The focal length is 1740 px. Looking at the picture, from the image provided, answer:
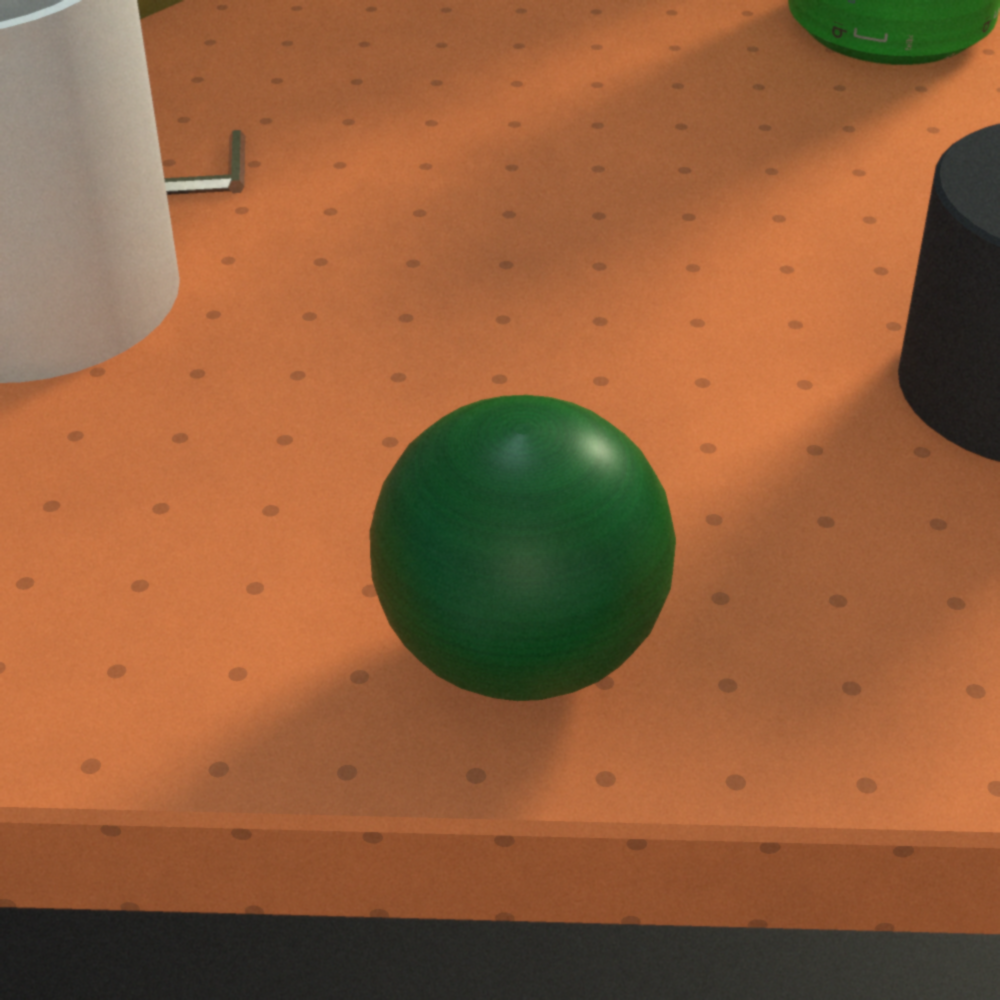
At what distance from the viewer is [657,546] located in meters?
0.31

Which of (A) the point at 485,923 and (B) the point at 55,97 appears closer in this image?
(B) the point at 55,97

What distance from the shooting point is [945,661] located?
340 millimetres

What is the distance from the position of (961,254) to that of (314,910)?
7.35 inches

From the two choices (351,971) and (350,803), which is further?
(351,971)

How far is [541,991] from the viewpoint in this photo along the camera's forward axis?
3.932 ft

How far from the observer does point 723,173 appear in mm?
476

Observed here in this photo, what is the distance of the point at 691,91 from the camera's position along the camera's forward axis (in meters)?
0.51

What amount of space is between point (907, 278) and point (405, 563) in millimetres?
191

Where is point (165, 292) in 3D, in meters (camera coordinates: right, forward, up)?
(-0.082, 0.424, 0.051)

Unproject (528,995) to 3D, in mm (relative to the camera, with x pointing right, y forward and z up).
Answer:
(20, 1196, -341)

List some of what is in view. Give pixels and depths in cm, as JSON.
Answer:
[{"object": "ball", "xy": [522, 547], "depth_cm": 29.5}]

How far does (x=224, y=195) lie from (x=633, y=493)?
0.21 meters

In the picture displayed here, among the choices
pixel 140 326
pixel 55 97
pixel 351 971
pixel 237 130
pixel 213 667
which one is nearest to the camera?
pixel 213 667

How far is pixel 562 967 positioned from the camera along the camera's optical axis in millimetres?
1213

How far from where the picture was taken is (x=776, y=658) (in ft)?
1.12

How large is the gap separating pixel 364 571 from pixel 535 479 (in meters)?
0.07

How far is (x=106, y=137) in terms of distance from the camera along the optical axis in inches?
15.09
